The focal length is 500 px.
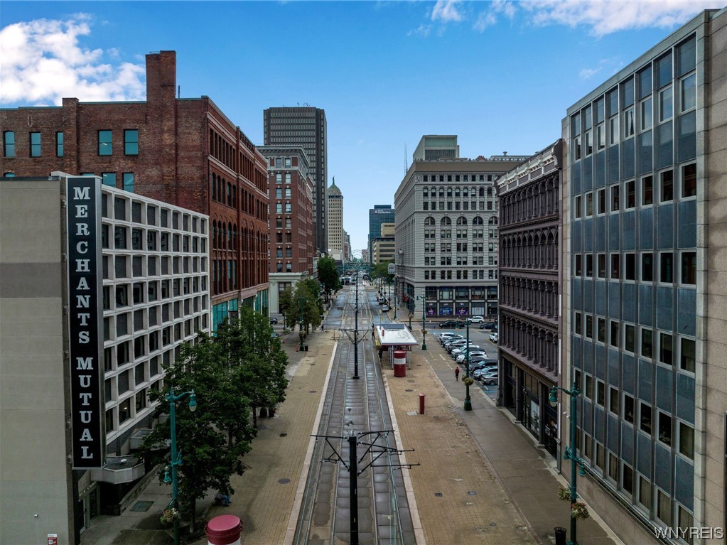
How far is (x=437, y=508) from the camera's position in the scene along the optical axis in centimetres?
2519

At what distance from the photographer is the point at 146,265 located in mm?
29053

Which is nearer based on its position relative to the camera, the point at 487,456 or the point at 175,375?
the point at 175,375

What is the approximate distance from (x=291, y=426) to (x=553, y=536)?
2103cm

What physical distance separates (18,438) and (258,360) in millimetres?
13102

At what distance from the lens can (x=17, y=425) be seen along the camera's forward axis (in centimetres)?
2143

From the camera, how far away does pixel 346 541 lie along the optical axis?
74.3 ft

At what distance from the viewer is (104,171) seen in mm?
44734

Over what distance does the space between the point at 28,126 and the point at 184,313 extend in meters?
24.7

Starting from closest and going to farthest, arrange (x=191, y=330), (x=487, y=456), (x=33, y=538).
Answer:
(x=33, y=538)
(x=487, y=456)
(x=191, y=330)

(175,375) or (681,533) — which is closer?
(681,533)

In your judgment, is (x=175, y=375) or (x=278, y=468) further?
(x=278, y=468)

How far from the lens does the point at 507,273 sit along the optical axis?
133 feet

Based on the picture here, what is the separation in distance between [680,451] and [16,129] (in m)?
53.8

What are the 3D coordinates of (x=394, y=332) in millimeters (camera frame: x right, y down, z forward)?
(3958, 7658, 62814)

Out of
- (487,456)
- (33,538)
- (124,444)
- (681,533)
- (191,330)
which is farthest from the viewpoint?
(191,330)

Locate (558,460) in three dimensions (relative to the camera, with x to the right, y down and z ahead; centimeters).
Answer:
(1168, 1126, 2976)

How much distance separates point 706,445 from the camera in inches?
651

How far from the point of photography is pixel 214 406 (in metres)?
24.0

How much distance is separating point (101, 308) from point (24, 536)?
404 inches

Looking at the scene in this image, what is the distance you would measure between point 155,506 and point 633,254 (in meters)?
26.1

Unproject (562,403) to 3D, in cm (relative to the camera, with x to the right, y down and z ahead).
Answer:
(1169, 769, 2916)

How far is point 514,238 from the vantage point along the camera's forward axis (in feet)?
127
